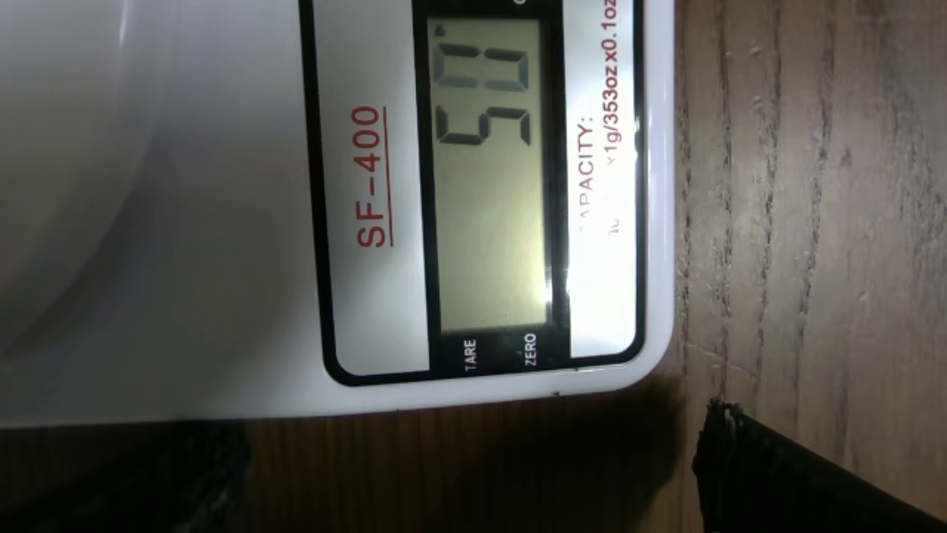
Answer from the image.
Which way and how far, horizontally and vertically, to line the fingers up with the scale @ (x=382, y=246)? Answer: Left by 1.5 cm / up by 4.0 cm
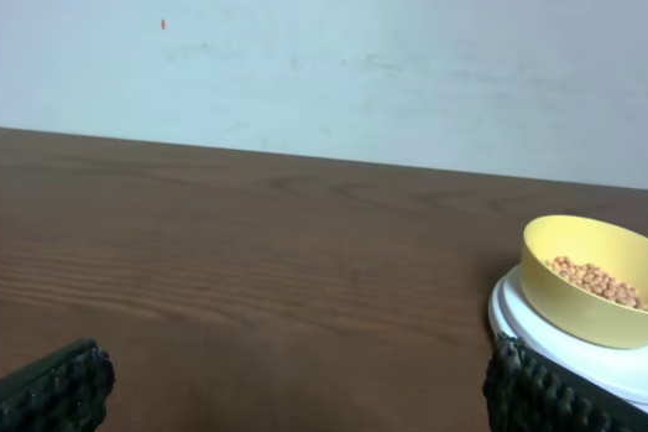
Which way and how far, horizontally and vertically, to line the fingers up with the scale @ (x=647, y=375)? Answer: Right by 22.9 cm / down by 13.3 cm
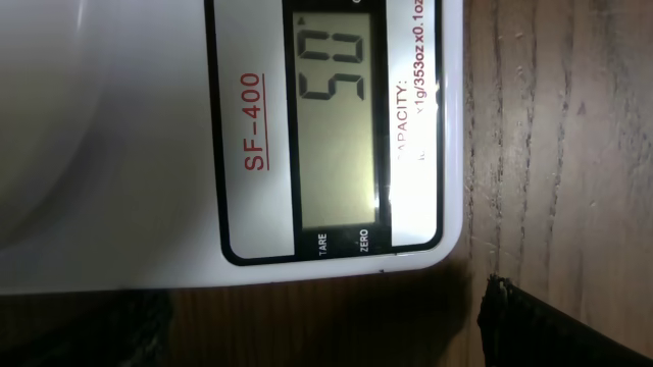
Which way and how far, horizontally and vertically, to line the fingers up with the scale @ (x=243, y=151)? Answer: Left by 2.0 cm / up by 4.4 cm
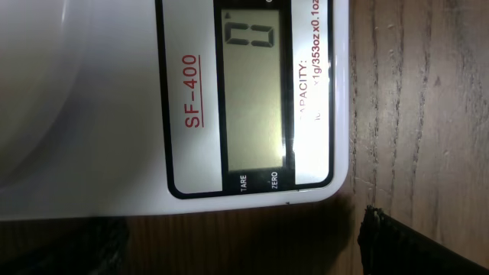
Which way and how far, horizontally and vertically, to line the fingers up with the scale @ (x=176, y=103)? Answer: Left by 2.2 cm / up by 4.6 cm
